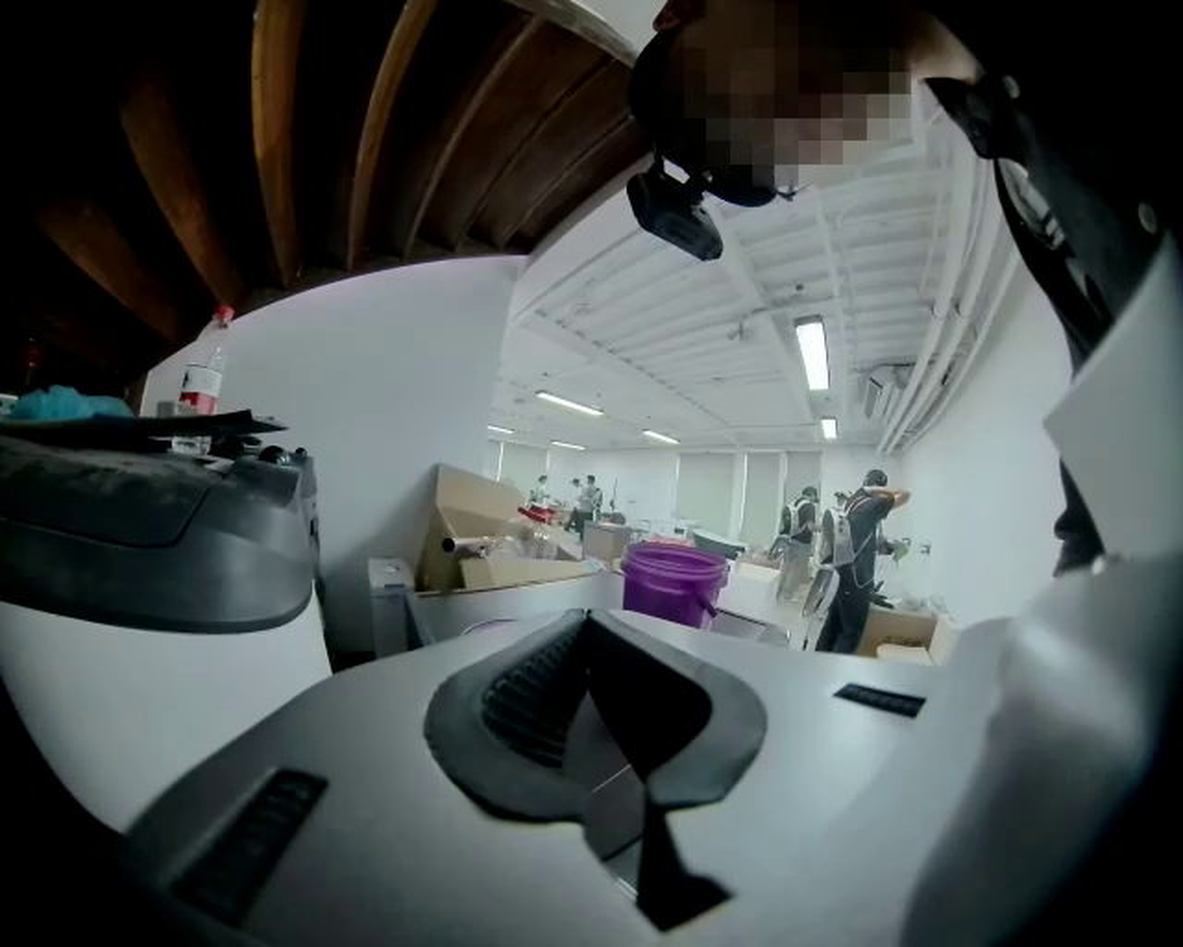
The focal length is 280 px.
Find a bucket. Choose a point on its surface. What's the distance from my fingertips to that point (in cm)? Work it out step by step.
Where the fingertips would meet: pixel (605, 603), depth ~ 11.0 cm
Bucket: pixel (671, 578), depth ~ 34.2 cm
Forward = object depth - fingertip depth = 34.2 - 11.0 = 23.2 cm
Right of the fingertips ~ 10.3 cm
Down from the fingertips ~ 8.0 cm
Distance = sqrt(forward**2 + right**2 + down**2) = sqrt(23.2**2 + 10.3**2 + 8.0**2) = 26.6 cm
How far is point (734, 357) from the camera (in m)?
2.600
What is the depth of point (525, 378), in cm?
372.0
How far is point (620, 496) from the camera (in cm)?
601.9
